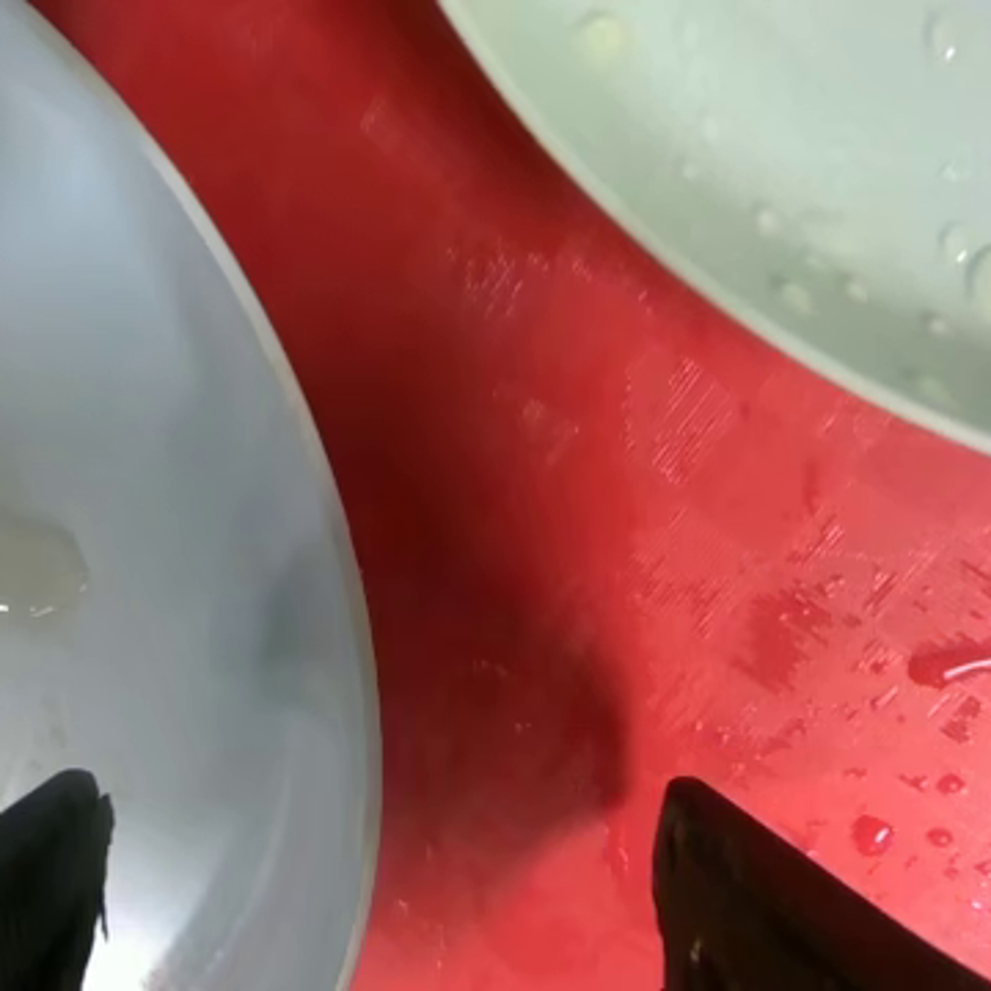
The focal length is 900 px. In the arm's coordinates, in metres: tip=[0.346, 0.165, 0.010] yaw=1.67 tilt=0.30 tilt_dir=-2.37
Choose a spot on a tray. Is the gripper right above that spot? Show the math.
Tray: pixel (604, 524)
Going straight down, the gripper lands at: (400, 743)
Offset right in the picture ~ 0.023 m
Offset up in the picture ~ 0.029 m
Picture right, in the arm's axes = (cos(yaw), sin(yaw)) = (cos(1.67), sin(1.67)) = (-0.099, 0.995)
Picture up, in the arm's axes = (-sin(yaw), cos(yaw)) = (-0.995, -0.099)
Move = offset right * picture right + offset up * picture up = 0.023 * (-0.099, 0.995) + 0.029 * (-0.995, -0.099) = (-0.031, 0.020) m
Goal = tip + move = (0.346, 0.165) + (-0.031, 0.020) = (0.315, 0.185) m
Distance to move = sqrt((-0.031)**2 + 0.020**2) = 0.037 m
Lined up (within 0.02 m)? 0.037 >= 0.02, so no
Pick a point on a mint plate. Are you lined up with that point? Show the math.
Mint plate: pixel (934, 194)
Going straight down, the gripper lands at: (400, 743)
Offset right in the picture ~ 0.052 m
Offset up in the picture ~ 0.064 m
Picture right, in the arm's axes = (cos(yaw), sin(yaw)) = (cos(1.67), sin(1.67)) = (-0.099, 0.995)
Picture up, in the arm's axes = (-sin(yaw), cos(yaw)) = (-0.995, -0.099)
Move = offset right * picture right + offset up * picture up = 0.052 * (-0.099, 0.995) + 0.064 * (-0.995, -0.099) = (-0.069, 0.045) m
Goal = tip + move = (0.346, 0.165) + (-0.069, 0.045) = (0.277, 0.210) m
Distance to move = sqrt((-0.069)**2 + 0.045**2) = 0.082 m
Lined up (within 0.02 m)? 0.082 >= 0.02, so no
